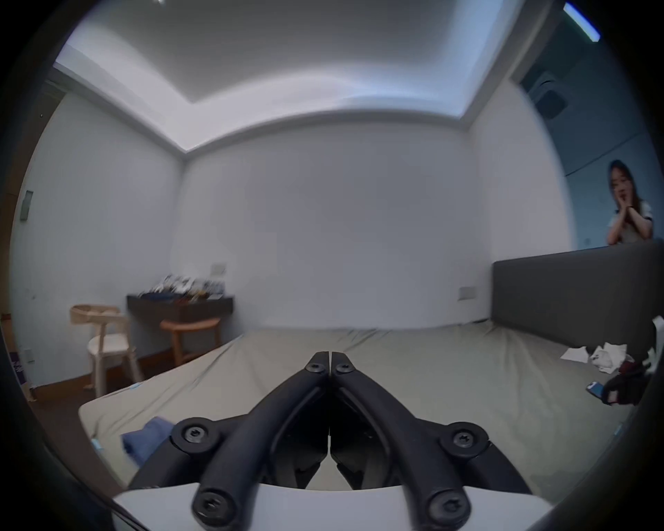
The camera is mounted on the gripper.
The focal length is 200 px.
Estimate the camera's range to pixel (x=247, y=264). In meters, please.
1.61m or so.
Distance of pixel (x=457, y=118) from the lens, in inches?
54in from the camera.
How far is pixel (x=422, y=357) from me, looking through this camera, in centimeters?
It's roughly 91cm from the lens.
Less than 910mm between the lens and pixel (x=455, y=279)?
no
